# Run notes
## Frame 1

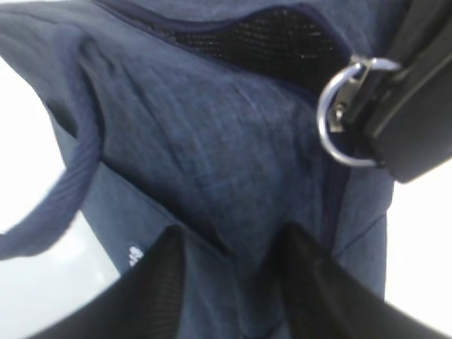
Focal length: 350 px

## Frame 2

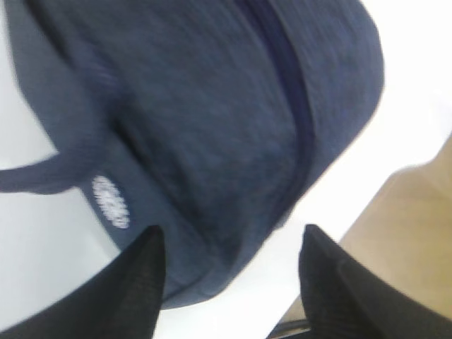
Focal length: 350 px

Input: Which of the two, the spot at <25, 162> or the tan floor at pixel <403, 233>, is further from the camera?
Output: the tan floor at pixel <403, 233>
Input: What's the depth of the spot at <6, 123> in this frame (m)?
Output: 0.295 m
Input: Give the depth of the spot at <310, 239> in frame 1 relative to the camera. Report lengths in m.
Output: 0.105 m
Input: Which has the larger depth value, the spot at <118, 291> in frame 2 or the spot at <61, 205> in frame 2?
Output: the spot at <61, 205> in frame 2
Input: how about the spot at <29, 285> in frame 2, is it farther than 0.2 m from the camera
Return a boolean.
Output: true
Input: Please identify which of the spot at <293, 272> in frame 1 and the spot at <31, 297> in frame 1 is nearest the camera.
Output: the spot at <293, 272> in frame 1
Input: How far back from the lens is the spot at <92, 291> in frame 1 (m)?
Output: 0.274 m
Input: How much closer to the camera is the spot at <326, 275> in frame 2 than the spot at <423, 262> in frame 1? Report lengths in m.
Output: 0.170 m
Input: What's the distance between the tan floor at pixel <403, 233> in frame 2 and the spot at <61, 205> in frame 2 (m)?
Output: 0.307 m
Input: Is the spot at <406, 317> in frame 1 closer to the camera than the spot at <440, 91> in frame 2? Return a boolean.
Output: true
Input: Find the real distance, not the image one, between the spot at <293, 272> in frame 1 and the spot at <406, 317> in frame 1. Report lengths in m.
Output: 0.034 m
